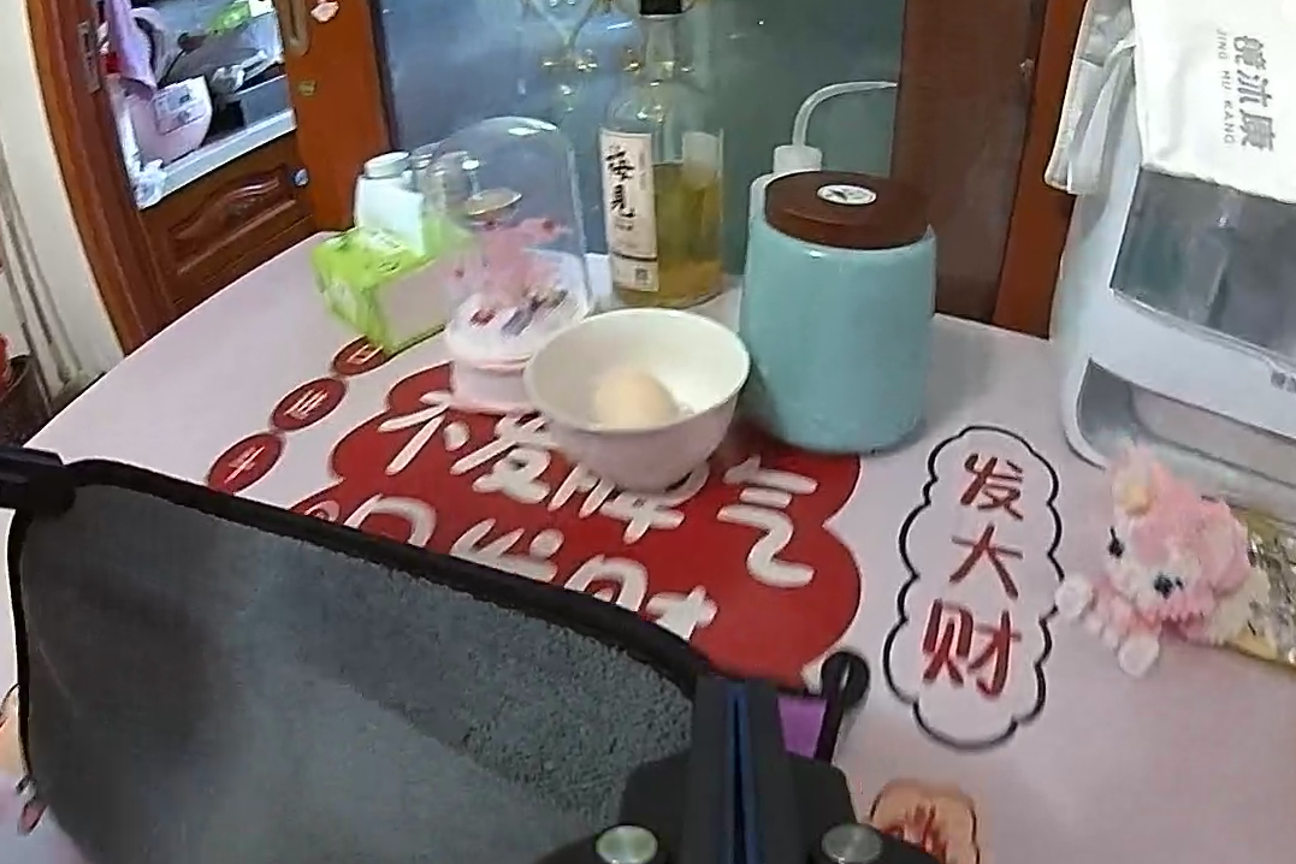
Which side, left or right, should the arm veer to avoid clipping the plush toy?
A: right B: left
B: left

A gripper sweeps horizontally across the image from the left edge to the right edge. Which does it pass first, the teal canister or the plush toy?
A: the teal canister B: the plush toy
A: the teal canister

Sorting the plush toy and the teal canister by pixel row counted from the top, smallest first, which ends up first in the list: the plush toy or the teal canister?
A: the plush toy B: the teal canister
B: the teal canister

